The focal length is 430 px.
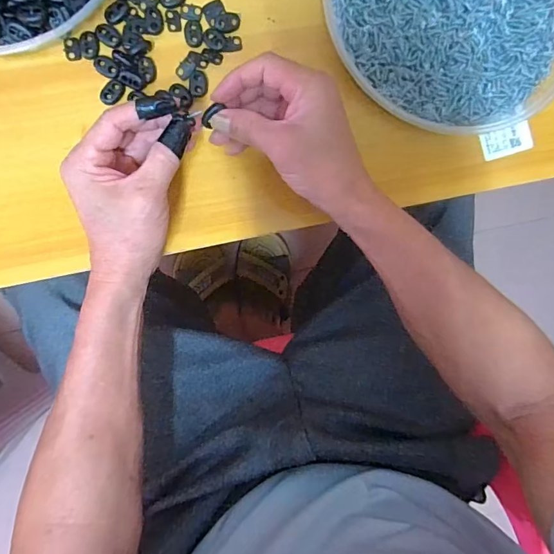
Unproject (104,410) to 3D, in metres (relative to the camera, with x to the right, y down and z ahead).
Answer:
(-0.126, 0.096, 0.319)

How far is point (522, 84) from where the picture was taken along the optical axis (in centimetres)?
37.0

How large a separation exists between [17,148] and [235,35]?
20.3 centimetres

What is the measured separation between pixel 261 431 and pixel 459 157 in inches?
12.21

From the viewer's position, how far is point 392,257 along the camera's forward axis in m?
0.334

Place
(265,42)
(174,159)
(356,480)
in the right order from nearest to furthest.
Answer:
(174,159), (265,42), (356,480)

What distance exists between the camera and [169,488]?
1.414 feet

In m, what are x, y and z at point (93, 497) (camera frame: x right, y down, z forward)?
(-0.129, 0.154, 0.313)

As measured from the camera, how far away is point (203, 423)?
18.01 inches

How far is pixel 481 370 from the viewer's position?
0.348m

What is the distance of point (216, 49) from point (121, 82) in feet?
0.276

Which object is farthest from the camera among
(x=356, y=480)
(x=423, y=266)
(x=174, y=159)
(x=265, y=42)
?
(x=356, y=480)

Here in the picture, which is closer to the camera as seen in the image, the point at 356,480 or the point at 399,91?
the point at 399,91

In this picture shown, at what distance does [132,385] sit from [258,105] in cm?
23.8

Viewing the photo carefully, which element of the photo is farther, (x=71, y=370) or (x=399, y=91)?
(x=399, y=91)

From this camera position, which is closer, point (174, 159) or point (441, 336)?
point (174, 159)

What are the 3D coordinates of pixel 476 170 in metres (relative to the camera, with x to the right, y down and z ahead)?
(0.184, -0.100, 0.403)

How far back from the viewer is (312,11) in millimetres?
359

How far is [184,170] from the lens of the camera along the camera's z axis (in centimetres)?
36.0

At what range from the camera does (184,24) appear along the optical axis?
346mm

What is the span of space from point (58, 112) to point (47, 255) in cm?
11.7

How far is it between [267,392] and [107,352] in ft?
0.673

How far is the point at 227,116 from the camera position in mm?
311
